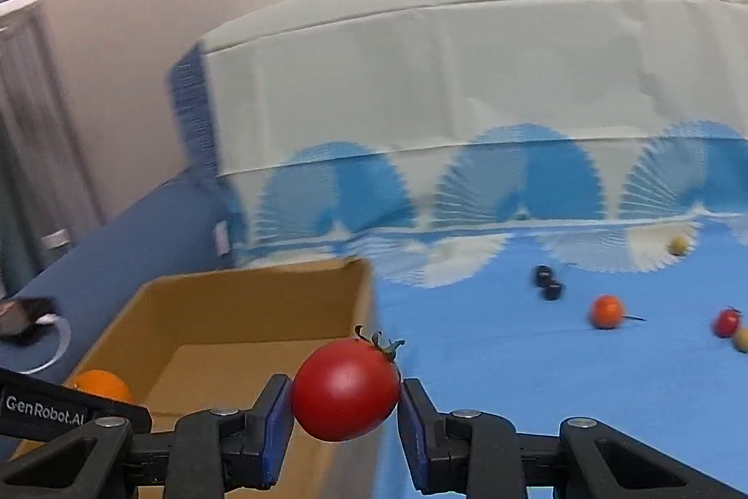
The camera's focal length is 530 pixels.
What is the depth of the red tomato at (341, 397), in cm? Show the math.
True size ~ 3.0 cm
Endpoints: (326, 441), (364, 338)
Apparent size = sqrt((364 - 326)**2 + (441 - 338)**2) = 110 px
Depth = focal length * true size / apparent size = 530 * 3.0 / 110 = 14.5 cm
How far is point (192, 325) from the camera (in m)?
0.653
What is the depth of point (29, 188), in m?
0.932
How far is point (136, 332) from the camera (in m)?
0.584
